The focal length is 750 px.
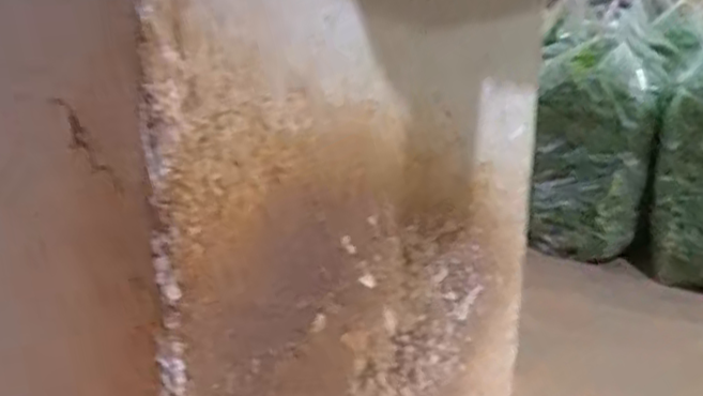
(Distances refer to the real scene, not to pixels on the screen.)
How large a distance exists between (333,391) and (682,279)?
1432 millimetres

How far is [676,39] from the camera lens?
2.130 m

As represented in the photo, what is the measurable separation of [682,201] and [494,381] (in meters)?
1.189

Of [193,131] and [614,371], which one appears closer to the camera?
[193,131]

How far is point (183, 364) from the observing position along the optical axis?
0.334m

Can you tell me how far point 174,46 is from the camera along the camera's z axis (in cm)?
29.9

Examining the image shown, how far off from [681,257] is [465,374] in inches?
48.44

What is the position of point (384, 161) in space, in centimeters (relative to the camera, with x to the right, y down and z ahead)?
(1.9, -2.1, 42.7)

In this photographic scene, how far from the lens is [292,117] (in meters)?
0.356

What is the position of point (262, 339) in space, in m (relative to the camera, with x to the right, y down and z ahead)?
(-0.043, 0.069, 0.370)

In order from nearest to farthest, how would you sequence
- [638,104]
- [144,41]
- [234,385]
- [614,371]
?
[144,41], [234,385], [614,371], [638,104]

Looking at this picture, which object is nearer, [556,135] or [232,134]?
[232,134]

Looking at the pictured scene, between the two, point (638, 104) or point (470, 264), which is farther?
point (638, 104)

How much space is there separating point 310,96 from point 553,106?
63.22 inches

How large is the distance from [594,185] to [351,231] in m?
1.485

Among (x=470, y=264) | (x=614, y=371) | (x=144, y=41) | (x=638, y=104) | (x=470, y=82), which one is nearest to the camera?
(x=144, y=41)

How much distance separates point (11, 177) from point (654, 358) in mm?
1397

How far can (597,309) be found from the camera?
5.447ft

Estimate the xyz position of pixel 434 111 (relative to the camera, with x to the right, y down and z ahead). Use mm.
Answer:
(52, -54, 464)

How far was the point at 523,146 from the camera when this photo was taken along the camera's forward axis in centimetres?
58.4

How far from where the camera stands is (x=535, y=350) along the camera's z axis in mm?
1556

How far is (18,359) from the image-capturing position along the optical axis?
30.45 inches

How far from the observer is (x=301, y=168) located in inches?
14.68
